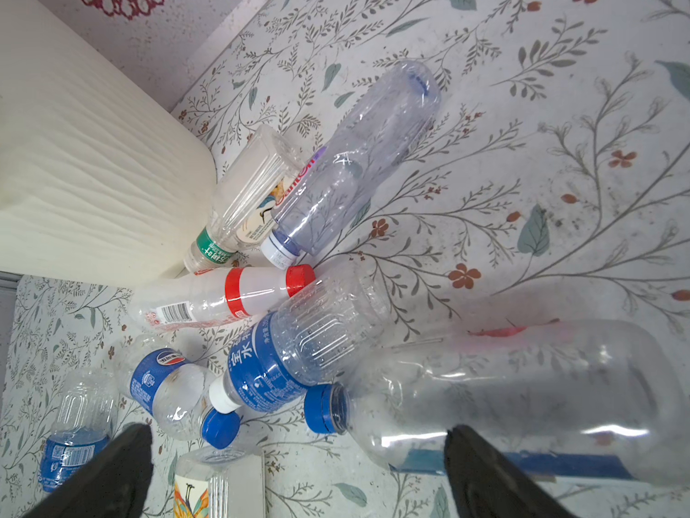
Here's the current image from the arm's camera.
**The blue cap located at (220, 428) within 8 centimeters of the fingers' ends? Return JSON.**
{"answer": false}

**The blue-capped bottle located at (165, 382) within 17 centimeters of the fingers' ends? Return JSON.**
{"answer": false}

